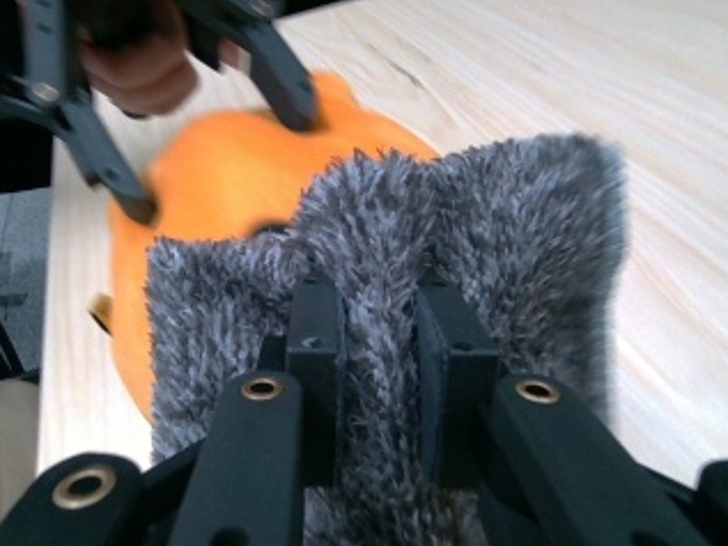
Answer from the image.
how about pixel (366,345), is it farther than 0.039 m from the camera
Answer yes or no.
yes
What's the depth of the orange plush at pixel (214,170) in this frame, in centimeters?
The camera is 14.4 cm from the orange plush at pixel (214,170).
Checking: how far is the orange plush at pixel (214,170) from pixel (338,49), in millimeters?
They're about 320 mm apart.
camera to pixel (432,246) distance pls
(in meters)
I'd say 0.096 m.
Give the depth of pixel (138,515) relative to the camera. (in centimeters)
Depth: 5.4 cm.
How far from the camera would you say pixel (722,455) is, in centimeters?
Depth: 17.0 cm.
